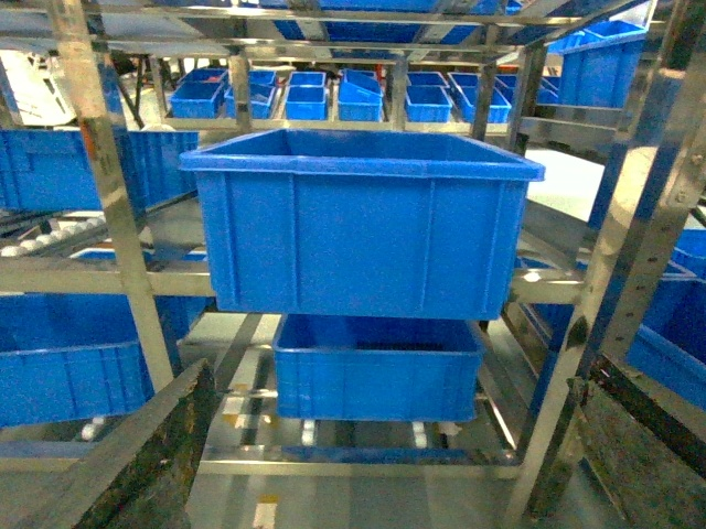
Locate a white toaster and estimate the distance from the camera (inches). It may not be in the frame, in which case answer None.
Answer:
None
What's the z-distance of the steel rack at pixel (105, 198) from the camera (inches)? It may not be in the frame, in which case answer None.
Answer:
21.9 inches.
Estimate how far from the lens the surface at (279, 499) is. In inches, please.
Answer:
41.5 inches.
